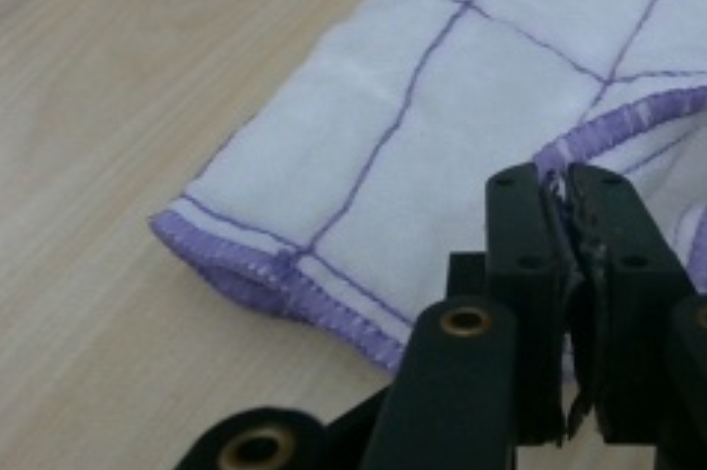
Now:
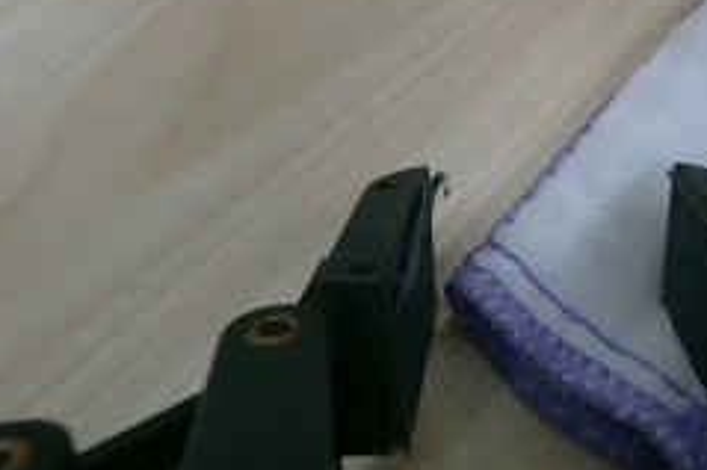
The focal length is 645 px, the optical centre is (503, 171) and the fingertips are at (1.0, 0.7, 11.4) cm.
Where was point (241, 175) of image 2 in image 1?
[43, 212]
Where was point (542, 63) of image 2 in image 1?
[252, 96]
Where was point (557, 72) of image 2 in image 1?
[262, 99]
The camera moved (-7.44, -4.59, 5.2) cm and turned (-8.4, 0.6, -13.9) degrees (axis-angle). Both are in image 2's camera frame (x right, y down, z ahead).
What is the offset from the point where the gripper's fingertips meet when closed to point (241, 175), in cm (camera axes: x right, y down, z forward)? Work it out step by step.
In image 1: (43, 212)
Lens distortion: small
With the camera's turn undone = (43, 212) rotated by (8.4, -0.6, 13.9) degrees = (41, 3)
Shift in x = 41 - 241 = -200 px
Pixels from centre = 41 - 503 = -462 px
Depth = (focal length * move right - pixels from centre * move ahead) / shift = (645 * (-7.44) - (-462) * 5.2) / (-200) = (-4798.8 - (-2402.4)) / (-200) = -2396.4 / (-200) = 12.0 cm
Right of the camera = (x - centre x) * depth / focal length = (241 - 503) * 12.0 / 645 = -4.9 cm
Down from the camera = (y - centre y) * depth / focal length = (175 - 171) * 12.0 / 645 = 0.1 cm
Offset = (right, down, depth) - fingertips = (-4.9, 0.1, 12.0) - (1.0, 0.7, 11.4) = (-5.9, -0.6, 0.6) cm
Between the fingers? no
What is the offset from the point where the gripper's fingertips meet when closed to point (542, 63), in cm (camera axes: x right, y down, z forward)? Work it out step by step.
In image 1: (252, 96)
Lens distortion: small
With the camera's turn undone = (252, 96) rotated by (8.4, -0.6, 13.9) degrees = (273, -64)
Shift in x = 273 - 542 = -269 px
Pixels from centre = 273 - 503 = -230 px
Depth = (focal length * move right - pixels from centre * move ahead) / shift = (645 * (-7.44) - (-230) * 5.2) / (-269) = (-4798.8 - (-1196)) / (-269) = -3602.8 / (-269) = 13.4 cm
Right of the camera = (x - centre x) * depth / focal length = (542 - 503) * 13.4 / 645 = 0.8 cm
Down from the camera = (y - centre y) * depth / focal length = (63 - 171) * 13.4 / 645 = -2.2 cm
Offset = (right, down, depth) - fingertips = (0.8, -2.2, 13.4) - (1.0, 0.7, 11.4) = (-0.2, -2.9, 2.0) cm
Between the fingers? no
